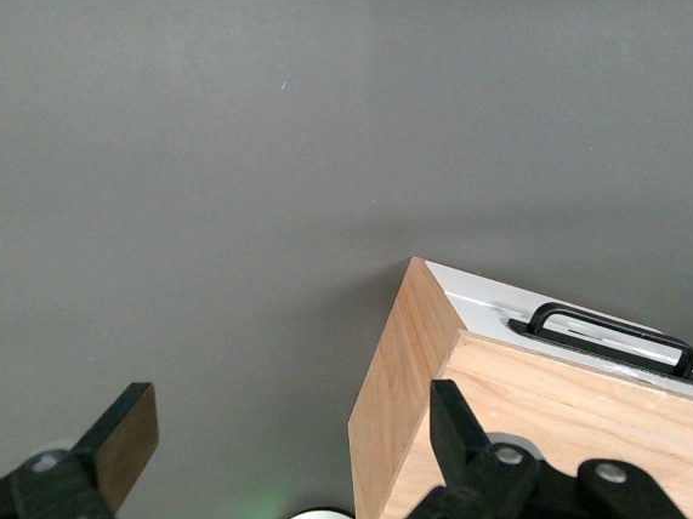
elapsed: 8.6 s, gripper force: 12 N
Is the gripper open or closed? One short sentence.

The gripper is open.

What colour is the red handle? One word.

Black

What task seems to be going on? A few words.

Reaching toward a wooden drawer box

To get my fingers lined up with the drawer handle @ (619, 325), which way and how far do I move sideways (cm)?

Right by 28.4 centimeters.

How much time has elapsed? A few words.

8.6 s

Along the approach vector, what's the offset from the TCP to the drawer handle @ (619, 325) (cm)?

~26.5 centimeters.

